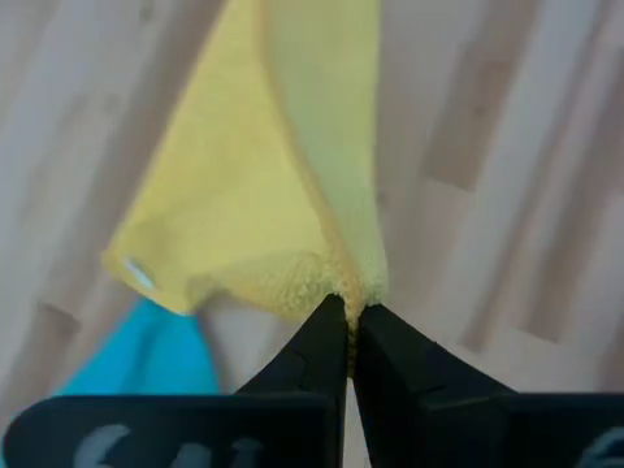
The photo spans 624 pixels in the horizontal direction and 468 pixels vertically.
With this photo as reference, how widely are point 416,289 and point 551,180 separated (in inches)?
4.71

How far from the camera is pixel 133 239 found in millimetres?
297

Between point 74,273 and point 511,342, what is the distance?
31.0cm

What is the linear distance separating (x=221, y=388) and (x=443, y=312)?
0.525 ft

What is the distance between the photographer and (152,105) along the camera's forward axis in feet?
1.04

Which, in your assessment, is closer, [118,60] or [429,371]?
[429,371]

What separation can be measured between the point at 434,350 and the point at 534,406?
0.04m

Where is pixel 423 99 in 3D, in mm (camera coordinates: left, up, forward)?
(-80, 97, 304)

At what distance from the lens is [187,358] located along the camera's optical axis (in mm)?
278

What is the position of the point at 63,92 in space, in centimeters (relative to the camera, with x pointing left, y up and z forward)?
(19.4, 11.0, 32.3)

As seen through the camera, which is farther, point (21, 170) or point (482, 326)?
point (21, 170)

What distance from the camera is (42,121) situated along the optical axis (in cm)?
32.1

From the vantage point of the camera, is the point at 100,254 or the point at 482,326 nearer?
the point at 482,326

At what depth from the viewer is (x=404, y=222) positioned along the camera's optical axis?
11.55 inches

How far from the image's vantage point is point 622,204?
285mm

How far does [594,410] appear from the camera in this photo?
3.5cm

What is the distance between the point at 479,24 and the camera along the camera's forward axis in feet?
1.01

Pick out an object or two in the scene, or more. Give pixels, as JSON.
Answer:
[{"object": "yellow towel", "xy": [333, 287]}]
